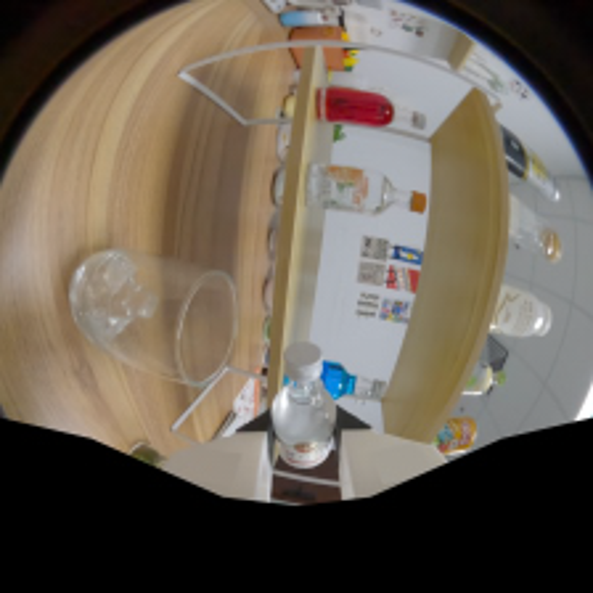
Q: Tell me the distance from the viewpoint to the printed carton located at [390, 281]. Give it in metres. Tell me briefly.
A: The camera is separated from the printed carton located at [390, 281] by 1.889 m.
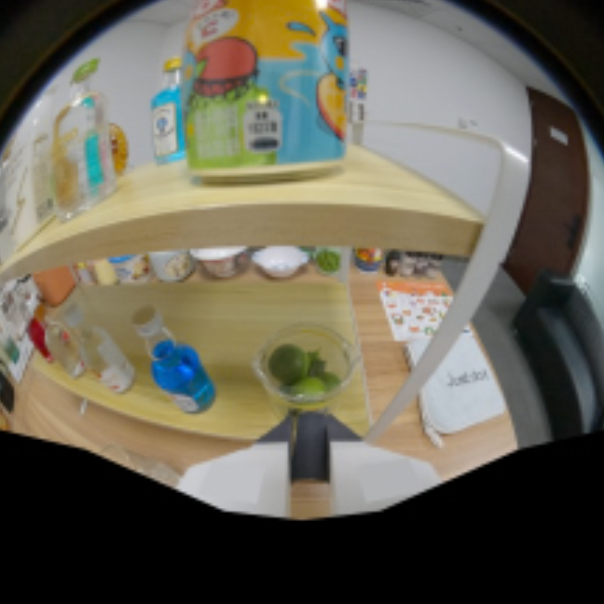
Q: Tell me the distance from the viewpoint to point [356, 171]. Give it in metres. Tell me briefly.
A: The camera is separated from point [356, 171] by 0.077 m.
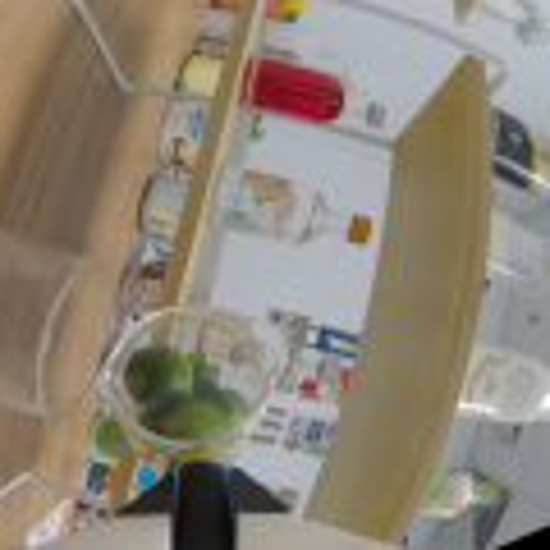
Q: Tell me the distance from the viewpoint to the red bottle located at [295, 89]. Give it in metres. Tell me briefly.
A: The camera is separated from the red bottle located at [295, 89] by 0.242 m.
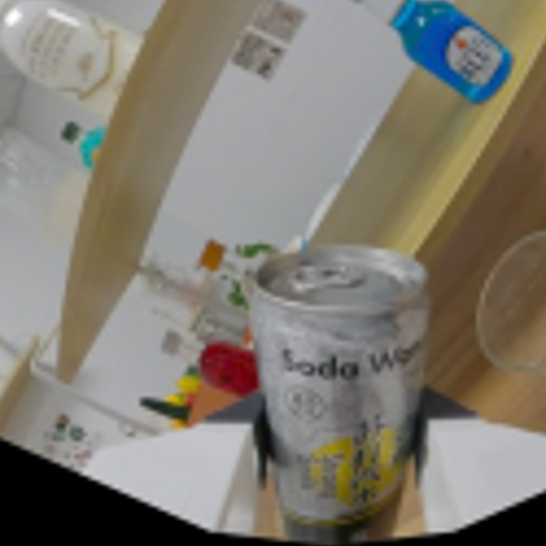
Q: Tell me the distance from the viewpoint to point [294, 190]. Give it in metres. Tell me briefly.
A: The camera is separated from point [294, 190] by 2.049 m.
